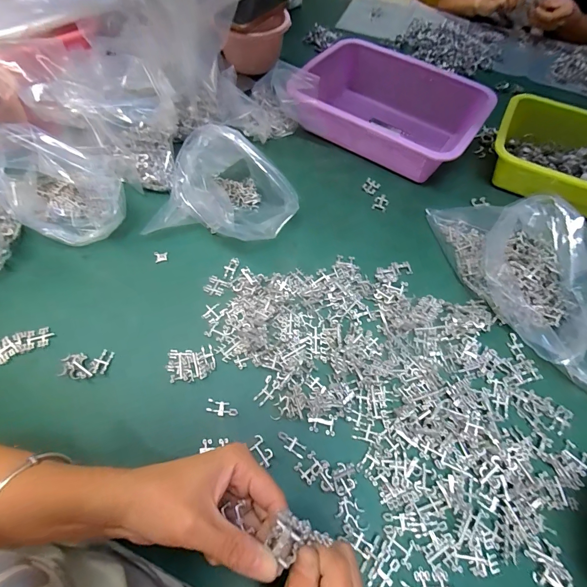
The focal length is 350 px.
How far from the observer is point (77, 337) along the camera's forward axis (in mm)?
418

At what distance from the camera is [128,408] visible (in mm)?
374

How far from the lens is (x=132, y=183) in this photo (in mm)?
557

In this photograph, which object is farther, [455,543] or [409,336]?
[409,336]

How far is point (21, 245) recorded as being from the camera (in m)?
0.478

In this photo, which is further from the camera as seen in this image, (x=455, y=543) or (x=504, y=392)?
(x=504, y=392)

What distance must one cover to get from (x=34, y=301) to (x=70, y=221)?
0.128m

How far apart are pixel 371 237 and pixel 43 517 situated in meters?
0.468

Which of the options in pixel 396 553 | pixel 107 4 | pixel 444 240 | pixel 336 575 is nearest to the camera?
pixel 336 575

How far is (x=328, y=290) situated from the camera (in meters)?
0.454

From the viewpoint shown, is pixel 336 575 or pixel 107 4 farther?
pixel 107 4

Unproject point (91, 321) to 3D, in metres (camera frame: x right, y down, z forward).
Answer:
(-0.251, 0.035, 0.432)

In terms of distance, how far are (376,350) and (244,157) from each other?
333 millimetres

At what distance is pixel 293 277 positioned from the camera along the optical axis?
0.461m

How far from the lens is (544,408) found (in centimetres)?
38.8

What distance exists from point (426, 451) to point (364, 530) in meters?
0.099

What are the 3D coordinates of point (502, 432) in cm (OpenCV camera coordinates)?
(22.3, 14.9, 37.1)

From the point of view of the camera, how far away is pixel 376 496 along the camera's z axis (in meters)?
0.338

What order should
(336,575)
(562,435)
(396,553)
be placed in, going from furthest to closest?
(562,435)
(396,553)
(336,575)

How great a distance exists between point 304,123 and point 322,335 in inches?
14.66

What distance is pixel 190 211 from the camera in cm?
49.4

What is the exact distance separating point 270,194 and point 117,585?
468mm

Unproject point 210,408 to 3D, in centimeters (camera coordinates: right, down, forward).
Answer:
(-8.9, 12.5, 37.6)
